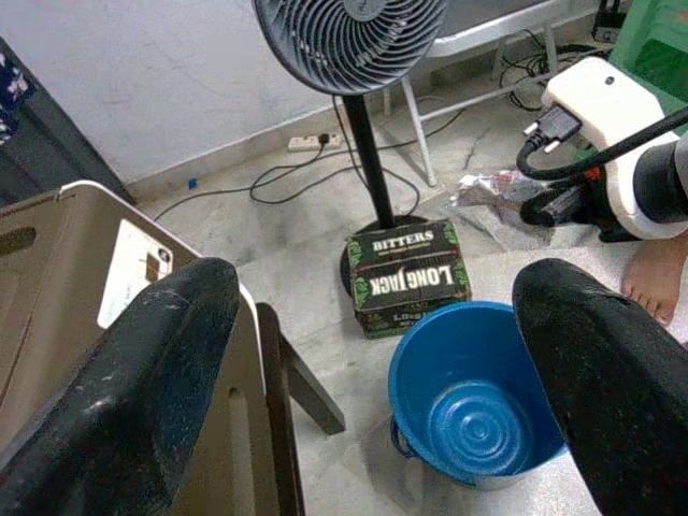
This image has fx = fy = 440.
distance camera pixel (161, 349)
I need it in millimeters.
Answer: 63 mm.
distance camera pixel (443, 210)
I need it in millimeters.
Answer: 1114 mm.
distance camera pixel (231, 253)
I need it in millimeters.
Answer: 1183 mm.
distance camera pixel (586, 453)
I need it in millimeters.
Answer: 75 mm.
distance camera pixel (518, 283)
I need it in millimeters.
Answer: 104 mm.
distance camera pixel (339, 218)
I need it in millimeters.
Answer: 1183 mm.
